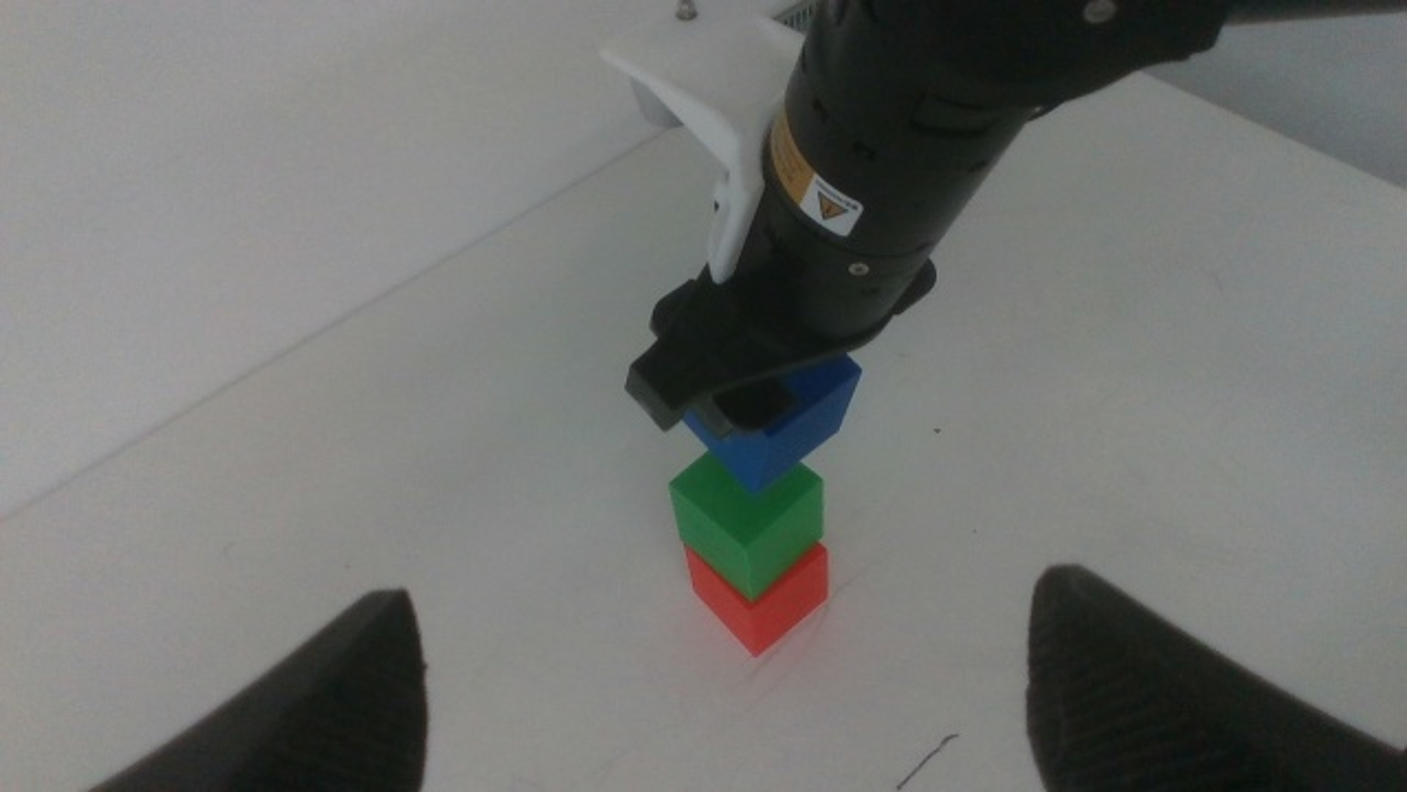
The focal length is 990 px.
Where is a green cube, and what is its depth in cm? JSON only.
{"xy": [750, 531], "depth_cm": 43.9}
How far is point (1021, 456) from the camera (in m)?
0.58
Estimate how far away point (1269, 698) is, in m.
0.09
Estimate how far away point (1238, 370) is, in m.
0.59
